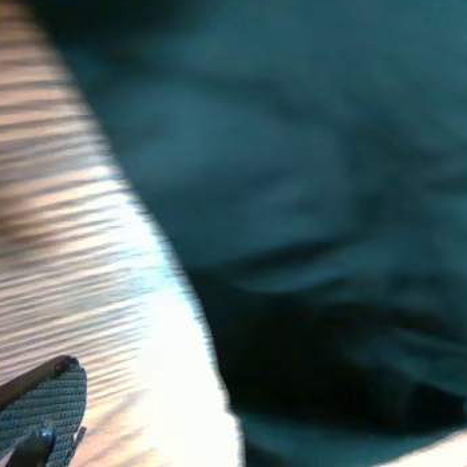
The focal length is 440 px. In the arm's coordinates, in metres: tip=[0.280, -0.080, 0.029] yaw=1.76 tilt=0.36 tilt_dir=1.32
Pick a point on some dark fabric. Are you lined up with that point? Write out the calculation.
Dark fabric: pixel (418, 154)
Where the gripper would land: (243, 261)
Error right in the picture ≈ 0.055 m
Error up in the picture ≈ 0.026 m
Picture right, in the arm's axes = (cos(yaw), sin(yaw)) = (cos(1.76), sin(1.76)) = (-0.188, 0.982)
Picture up, in the arm's axes = (-sin(yaw), cos(yaw)) = (-0.982, -0.188)
Move = error right × picture right + error up × picture up = 0.055 × (-0.188, 0.982) + 0.026 × (-0.982, -0.188) = (-0.036, 0.049) m
Target = tip + move = (0.280, -0.080) + (-0.036, 0.049) = (0.244, -0.031) m
Length of the move = √((-0.036)² + 0.049²) = 0.061 m
Lined up (within 0.02 m)? 0.061 ≥ 0.02, so no
